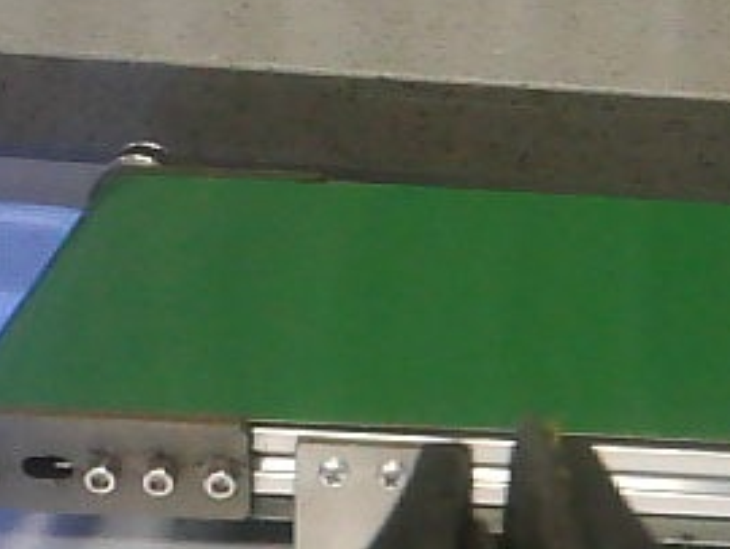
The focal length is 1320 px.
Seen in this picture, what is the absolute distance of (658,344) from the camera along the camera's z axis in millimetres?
371

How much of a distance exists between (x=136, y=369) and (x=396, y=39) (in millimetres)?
229

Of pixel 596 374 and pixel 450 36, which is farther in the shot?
pixel 450 36

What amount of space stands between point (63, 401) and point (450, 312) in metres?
0.110

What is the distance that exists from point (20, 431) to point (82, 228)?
4.35 inches

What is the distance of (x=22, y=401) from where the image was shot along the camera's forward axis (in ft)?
1.125

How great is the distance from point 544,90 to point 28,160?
0.661ft

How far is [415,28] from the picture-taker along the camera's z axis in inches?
21.85

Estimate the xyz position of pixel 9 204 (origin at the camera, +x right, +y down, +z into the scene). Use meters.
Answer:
(-0.138, -0.028, 0.541)

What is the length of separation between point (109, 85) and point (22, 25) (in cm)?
5.1

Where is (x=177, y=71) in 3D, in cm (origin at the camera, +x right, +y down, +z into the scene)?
(-7.0, -7.6, 50.7)

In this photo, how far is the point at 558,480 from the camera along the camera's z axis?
10.9 centimetres

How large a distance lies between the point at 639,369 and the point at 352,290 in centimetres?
9.0

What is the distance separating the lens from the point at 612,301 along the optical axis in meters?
0.393

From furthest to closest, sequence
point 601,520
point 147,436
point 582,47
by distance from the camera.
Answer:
1. point 582,47
2. point 147,436
3. point 601,520

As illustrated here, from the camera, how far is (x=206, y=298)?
1.289 feet

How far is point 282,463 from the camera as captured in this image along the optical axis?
13.44 inches

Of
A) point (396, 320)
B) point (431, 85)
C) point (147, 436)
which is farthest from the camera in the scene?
point (431, 85)

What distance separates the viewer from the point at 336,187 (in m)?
0.462

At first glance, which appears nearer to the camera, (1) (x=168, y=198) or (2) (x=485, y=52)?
(1) (x=168, y=198)

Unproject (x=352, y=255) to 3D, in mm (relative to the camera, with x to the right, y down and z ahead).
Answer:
(-4, -6, 418)

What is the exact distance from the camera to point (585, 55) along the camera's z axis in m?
0.529
